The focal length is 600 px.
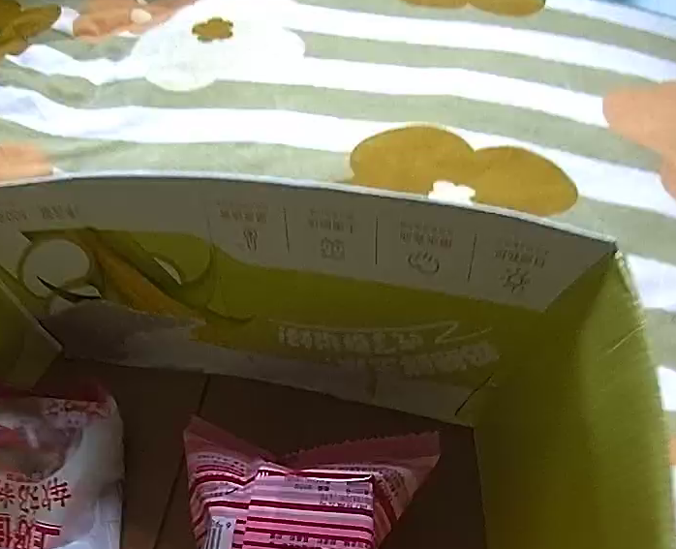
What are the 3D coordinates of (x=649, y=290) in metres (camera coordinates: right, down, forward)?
(0.320, 0.001, 0.554)

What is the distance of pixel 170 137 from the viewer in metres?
0.735

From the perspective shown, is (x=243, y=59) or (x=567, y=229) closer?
(x=567, y=229)

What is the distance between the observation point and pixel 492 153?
67.7 centimetres

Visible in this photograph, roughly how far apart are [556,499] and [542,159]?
21.77 inches

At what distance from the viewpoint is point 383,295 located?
0.778ft

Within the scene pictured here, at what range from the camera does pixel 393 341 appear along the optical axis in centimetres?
25.3

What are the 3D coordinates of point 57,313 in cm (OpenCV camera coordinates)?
(-14.8, 1.7, 29.2)

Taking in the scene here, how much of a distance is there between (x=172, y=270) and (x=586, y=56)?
778 millimetres

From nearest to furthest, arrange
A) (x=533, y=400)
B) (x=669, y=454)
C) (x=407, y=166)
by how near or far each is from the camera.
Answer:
(x=669, y=454) → (x=533, y=400) → (x=407, y=166)

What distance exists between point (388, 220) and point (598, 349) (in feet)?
0.278

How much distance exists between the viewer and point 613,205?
2.049 feet

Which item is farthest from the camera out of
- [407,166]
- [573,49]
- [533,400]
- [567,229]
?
[573,49]

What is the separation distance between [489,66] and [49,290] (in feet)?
2.272

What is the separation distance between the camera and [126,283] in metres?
0.266

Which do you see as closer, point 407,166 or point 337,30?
point 407,166

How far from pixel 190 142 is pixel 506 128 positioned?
0.388 m

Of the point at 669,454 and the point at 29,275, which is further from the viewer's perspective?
the point at 29,275

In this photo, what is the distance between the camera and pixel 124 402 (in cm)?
28.9

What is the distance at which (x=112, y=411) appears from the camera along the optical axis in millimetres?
252

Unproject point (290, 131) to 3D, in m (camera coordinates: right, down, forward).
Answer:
(-0.054, -0.178, 0.720)

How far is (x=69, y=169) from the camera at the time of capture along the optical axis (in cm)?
71.9

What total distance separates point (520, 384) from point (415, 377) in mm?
52
